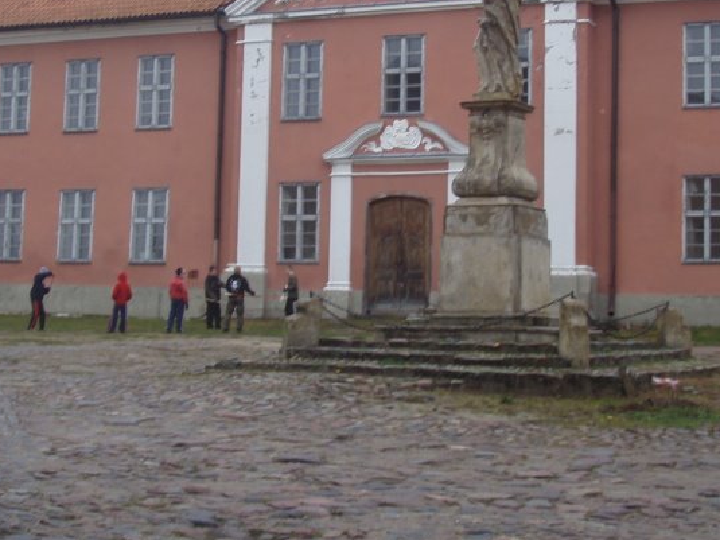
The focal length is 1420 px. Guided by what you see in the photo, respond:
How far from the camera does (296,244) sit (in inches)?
1210

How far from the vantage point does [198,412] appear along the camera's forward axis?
1275cm

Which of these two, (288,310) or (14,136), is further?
(14,136)

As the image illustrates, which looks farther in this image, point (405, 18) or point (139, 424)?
point (405, 18)

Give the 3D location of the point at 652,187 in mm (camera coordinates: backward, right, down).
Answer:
(-28337, 5848, -1645)

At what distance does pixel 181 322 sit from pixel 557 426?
16.3 metres

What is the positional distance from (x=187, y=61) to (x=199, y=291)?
5303 mm

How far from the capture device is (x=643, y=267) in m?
28.3

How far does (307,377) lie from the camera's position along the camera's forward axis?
16.0 meters

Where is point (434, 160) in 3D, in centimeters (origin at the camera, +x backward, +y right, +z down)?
(-2944, 154, -227)

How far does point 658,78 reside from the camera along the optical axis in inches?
1116

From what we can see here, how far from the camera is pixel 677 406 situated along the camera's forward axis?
44.1 ft

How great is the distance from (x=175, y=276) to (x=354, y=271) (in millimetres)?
3765

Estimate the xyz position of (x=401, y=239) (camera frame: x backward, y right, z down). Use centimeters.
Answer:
(-2979, 88, -65)

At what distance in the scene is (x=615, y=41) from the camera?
28534 mm

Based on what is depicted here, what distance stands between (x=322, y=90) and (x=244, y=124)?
6.52 ft

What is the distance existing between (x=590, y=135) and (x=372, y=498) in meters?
20.9

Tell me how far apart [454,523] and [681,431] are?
4603mm

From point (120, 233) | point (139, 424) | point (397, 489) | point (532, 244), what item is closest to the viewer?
point (397, 489)

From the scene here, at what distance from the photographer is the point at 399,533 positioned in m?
7.44

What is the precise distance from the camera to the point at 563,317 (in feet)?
50.5

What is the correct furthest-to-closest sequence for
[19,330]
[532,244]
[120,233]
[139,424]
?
[120,233] → [19,330] → [532,244] → [139,424]

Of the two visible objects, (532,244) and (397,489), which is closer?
(397,489)
